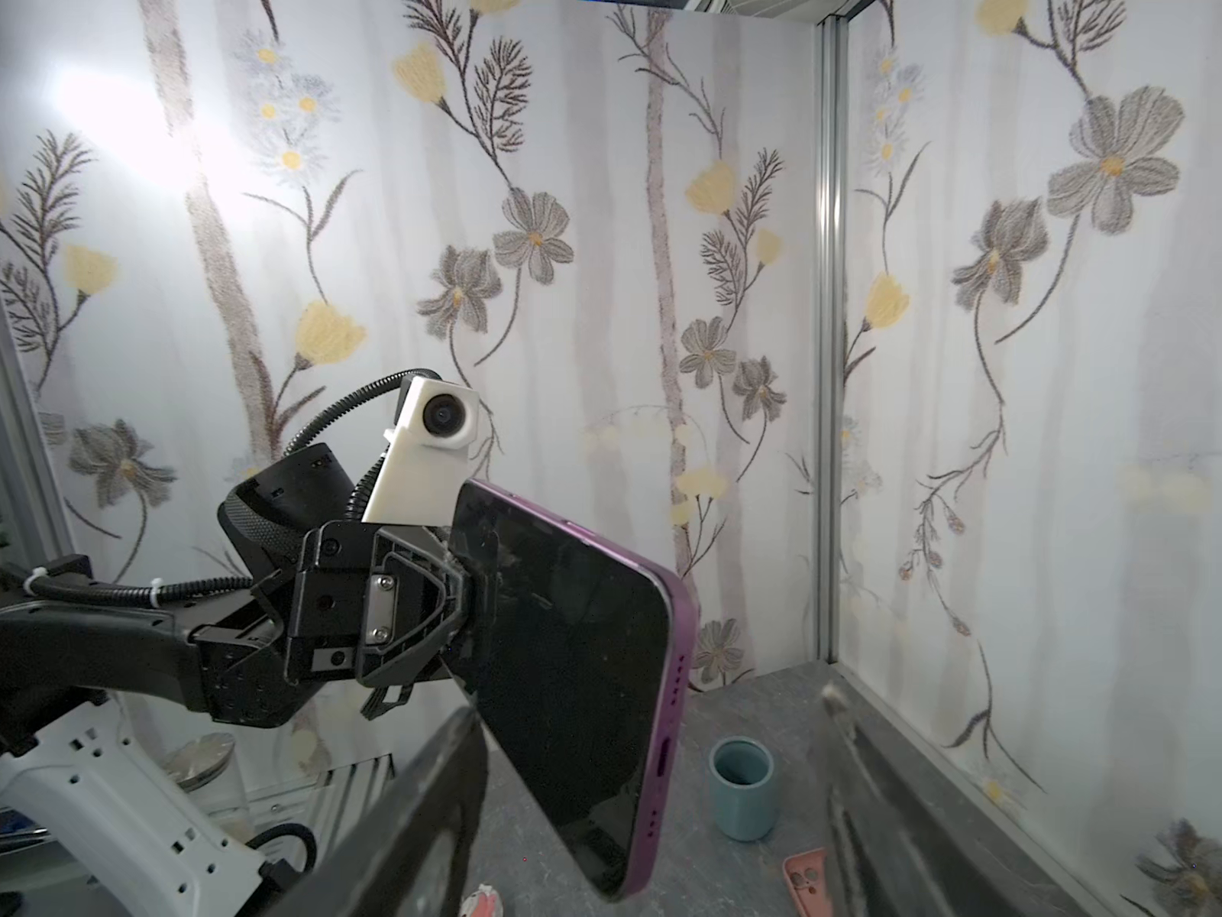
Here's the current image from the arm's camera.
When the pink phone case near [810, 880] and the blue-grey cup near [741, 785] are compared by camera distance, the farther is the blue-grey cup.
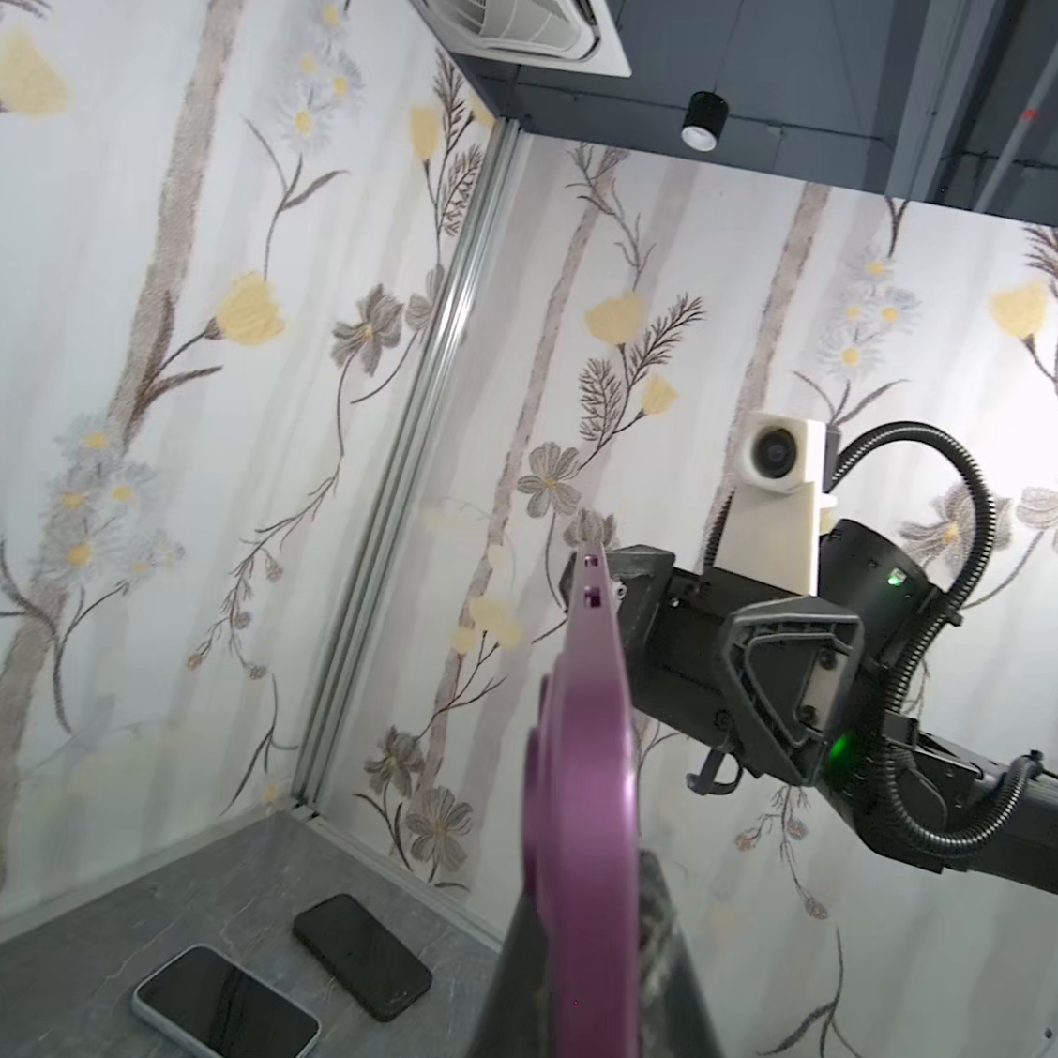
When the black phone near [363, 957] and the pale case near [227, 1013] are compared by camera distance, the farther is the black phone.
